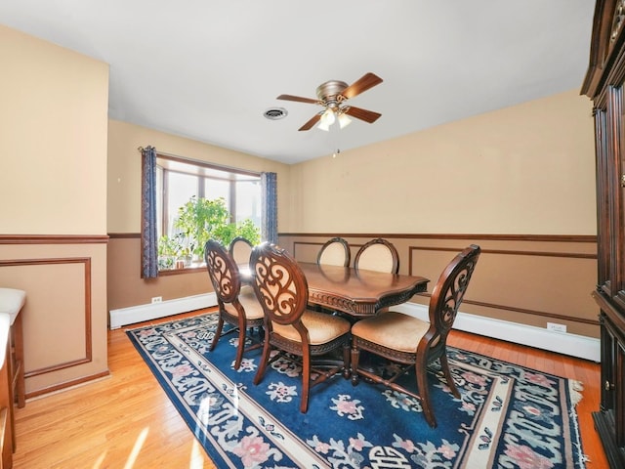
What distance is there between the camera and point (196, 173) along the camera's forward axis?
4.30 meters

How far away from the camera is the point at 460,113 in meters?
2.76

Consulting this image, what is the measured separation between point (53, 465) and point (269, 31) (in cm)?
256

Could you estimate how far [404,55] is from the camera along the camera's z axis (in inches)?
71.9

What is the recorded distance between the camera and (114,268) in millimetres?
2916

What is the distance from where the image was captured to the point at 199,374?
75.1 inches

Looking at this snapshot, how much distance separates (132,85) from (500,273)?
12.9ft

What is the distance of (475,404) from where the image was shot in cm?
158

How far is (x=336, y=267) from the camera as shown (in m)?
2.73

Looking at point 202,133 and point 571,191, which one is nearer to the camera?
point 571,191

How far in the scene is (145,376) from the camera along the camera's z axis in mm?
1897

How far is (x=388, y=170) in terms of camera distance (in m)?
3.53

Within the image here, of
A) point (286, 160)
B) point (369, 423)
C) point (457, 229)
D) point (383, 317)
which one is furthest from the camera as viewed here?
point (286, 160)

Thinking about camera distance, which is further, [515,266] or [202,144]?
[202,144]

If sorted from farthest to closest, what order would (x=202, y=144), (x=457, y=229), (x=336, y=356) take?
(x=202, y=144) → (x=457, y=229) → (x=336, y=356)

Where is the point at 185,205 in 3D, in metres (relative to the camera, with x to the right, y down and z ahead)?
(-1.83, -0.41, 3.66)

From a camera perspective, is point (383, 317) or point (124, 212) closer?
point (383, 317)

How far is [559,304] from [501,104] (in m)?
1.98

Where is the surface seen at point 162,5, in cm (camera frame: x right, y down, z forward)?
(-84, -128, 143)

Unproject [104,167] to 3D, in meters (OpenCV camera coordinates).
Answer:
(-1.54, -0.49, 1.88)

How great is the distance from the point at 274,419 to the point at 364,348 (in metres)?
0.67

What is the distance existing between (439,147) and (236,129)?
2.48m

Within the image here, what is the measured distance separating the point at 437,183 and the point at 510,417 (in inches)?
93.1
